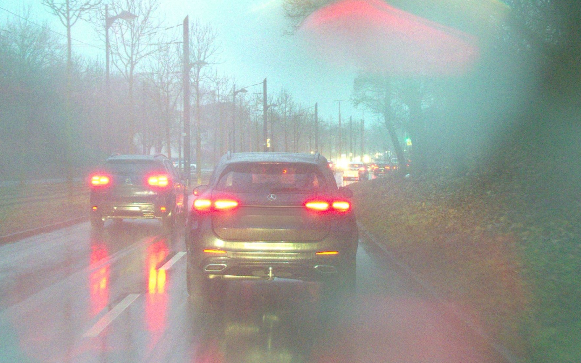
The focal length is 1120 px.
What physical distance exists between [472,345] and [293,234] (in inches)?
98.6

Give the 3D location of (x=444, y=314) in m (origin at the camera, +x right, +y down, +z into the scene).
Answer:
(1.53, 1.31, 11.11)

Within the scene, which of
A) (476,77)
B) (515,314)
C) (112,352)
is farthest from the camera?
(476,77)

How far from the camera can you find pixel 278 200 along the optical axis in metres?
11.3

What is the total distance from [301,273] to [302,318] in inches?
17.4

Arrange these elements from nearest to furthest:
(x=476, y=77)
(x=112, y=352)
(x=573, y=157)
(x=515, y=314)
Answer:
(x=515, y=314) < (x=112, y=352) < (x=573, y=157) < (x=476, y=77)

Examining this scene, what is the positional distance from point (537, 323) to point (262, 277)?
3026 millimetres

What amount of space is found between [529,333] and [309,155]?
3237 millimetres

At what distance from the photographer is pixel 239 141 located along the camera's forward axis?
11.2m

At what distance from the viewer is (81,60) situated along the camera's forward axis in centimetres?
3084

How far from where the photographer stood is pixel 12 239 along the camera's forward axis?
65.3ft

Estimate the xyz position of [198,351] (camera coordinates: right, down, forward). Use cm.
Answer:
(-92, 167, 1111)

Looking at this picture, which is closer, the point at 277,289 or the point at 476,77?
the point at 277,289

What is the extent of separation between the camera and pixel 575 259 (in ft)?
39.1

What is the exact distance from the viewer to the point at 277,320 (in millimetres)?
11179

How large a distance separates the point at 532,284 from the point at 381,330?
1577mm

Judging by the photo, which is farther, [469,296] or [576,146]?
[576,146]

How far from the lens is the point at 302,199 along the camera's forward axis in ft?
36.9

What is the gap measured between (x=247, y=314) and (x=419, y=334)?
172 centimetres

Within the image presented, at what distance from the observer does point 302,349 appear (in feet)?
36.4

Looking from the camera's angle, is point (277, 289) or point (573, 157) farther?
point (573, 157)

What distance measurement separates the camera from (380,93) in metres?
11.1

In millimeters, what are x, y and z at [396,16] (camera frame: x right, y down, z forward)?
(2618, -4039, 27582)
